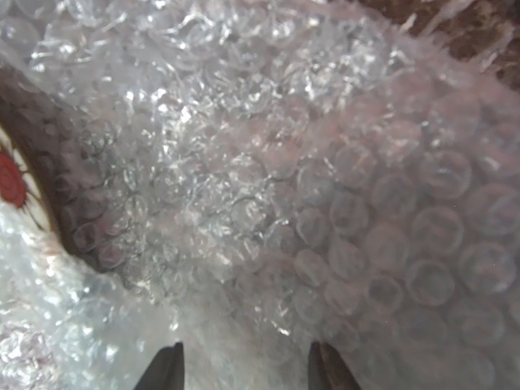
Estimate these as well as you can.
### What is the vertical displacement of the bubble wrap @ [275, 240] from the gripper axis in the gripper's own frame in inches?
That's 0.7 inches up, gripper frame.

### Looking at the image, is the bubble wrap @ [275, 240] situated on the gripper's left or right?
From what I can see, right.

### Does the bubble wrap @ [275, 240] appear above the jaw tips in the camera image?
Yes.

